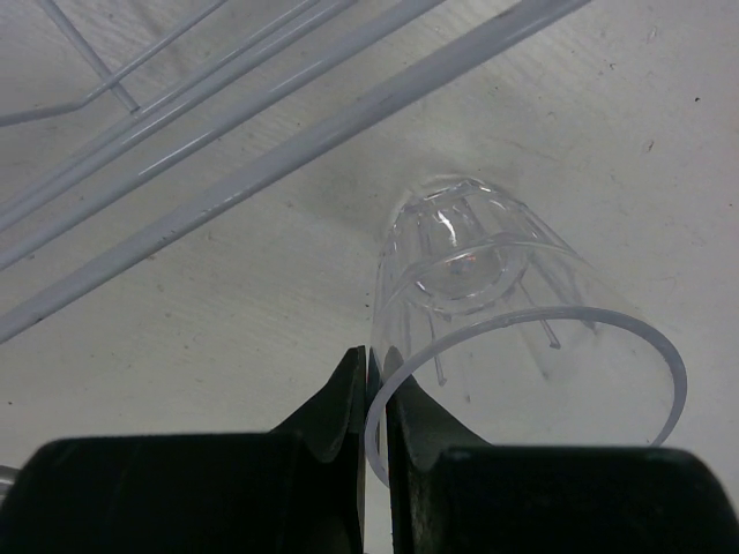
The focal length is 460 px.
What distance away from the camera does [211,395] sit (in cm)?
24.8

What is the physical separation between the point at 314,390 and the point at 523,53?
188mm

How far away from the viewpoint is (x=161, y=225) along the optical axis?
187 millimetres

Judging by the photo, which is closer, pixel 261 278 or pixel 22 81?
pixel 22 81

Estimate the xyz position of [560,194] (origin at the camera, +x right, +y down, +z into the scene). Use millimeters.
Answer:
(76, -38, 190)

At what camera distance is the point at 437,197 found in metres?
0.186

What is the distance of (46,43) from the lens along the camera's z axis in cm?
14.7

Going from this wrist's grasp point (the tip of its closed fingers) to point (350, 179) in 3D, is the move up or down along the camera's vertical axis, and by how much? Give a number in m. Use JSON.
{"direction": "up", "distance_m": 0.060}

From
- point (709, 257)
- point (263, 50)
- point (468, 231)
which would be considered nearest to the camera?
point (263, 50)

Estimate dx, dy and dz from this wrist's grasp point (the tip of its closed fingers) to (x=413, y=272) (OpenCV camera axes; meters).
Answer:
(0.016, -0.023, 0.041)

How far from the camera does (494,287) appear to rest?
0.193 meters

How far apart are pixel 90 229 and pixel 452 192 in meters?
0.150

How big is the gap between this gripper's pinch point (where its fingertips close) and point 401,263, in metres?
0.056

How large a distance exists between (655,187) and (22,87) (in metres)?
0.243

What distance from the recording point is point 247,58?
0.154 m

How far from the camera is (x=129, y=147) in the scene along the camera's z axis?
16.8cm

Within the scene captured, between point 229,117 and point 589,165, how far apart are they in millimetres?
141

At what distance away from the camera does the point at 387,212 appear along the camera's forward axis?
19.0 centimetres

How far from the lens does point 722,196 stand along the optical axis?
0.638 ft

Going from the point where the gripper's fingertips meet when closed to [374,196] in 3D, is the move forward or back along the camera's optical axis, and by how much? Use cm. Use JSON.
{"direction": "forward", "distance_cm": 3.6}

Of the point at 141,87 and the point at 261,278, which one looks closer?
the point at 141,87

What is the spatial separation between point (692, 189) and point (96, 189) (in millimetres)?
245

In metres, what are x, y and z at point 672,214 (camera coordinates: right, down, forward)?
(0.129, -0.031, 0.198)

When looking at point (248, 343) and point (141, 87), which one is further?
point (248, 343)

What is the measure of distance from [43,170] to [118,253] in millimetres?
41

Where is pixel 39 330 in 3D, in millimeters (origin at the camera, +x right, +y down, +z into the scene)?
(-163, 22, 216)

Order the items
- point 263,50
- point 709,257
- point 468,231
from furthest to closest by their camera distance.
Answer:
point 709,257 > point 468,231 > point 263,50
